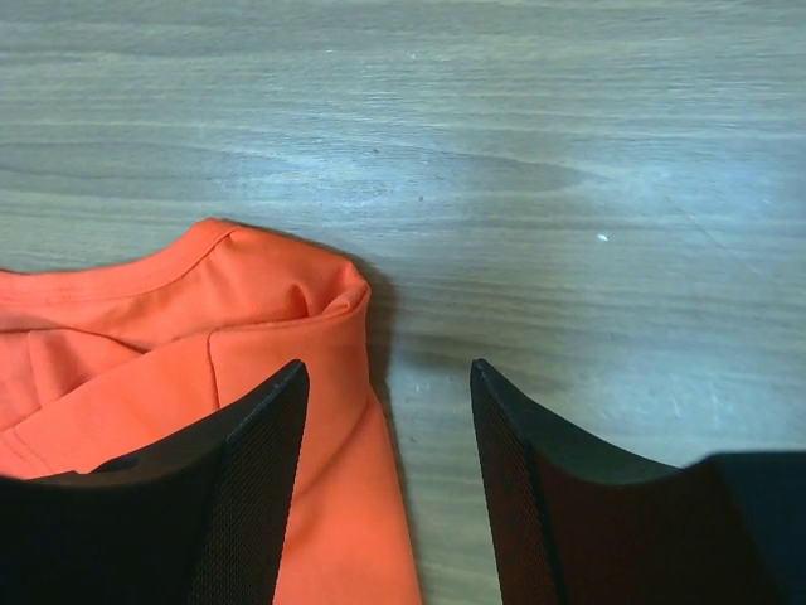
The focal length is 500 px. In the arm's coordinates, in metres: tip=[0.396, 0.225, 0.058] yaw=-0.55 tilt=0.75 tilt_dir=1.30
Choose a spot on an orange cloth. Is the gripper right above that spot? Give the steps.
Orange cloth: at (119, 356)
Spot straight below the gripper: (416, 341)
Error right in the image ≈ -0.134 m
Error up in the image ≈ -0.012 m
Image right, in the arm's axes = (cos(yaw), sin(yaw)) = (cos(-0.55), sin(-0.55)) = (0.853, -0.523)
Image up, in the arm's axes = (-sin(yaw), cos(yaw)) = (0.523, 0.853)
Move = error right * image right + error up * image up = -0.134 * (0.853, -0.523) + (-0.012) * (0.523, 0.853) = (-0.121, 0.060) m
Target = tip + move = (0.396, 0.225) + (-0.121, 0.060) = (0.275, 0.285) m
Length of the move = sqrt((-0.121)^2 + 0.060^2) = 0.135 m
Lined up (within 0.02 m)? 0.135 >= 0.02, so no
